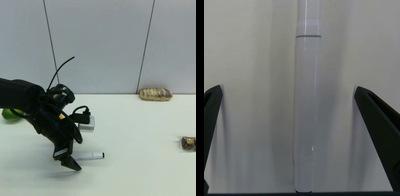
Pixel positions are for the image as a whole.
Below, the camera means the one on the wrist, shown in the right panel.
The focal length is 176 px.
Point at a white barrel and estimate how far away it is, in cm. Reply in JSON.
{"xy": [306, 109], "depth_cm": 12.3}
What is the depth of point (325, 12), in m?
0.121
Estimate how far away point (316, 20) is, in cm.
11.4
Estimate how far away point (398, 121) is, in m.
0.089
